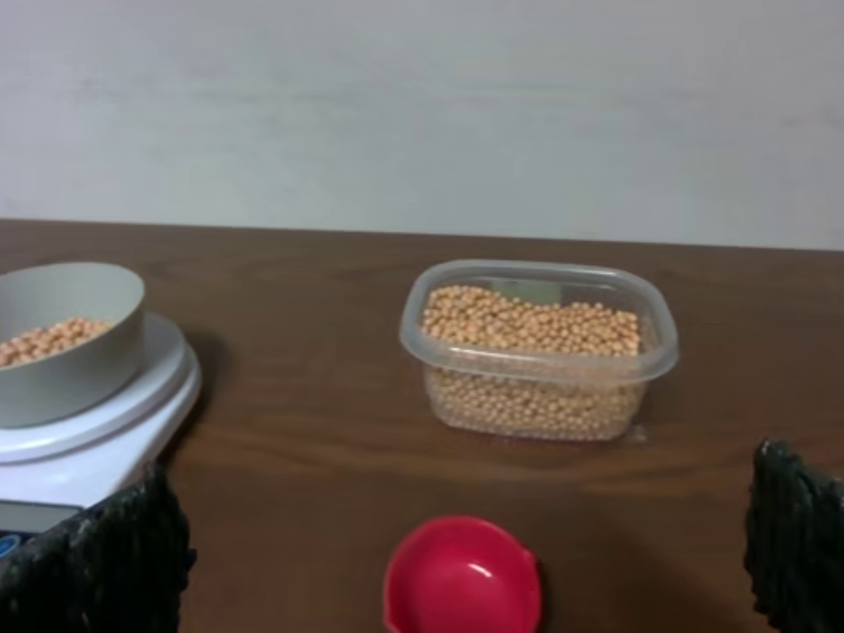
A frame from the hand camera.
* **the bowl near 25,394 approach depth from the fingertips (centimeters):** 16.7
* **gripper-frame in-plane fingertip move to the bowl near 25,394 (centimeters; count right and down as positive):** -21.4, 8.3
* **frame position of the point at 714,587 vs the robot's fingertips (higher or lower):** lower
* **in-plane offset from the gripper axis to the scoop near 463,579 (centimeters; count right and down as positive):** 0.5, 14.4
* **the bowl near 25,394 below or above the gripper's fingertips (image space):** above
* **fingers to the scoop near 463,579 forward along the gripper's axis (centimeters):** 11.2
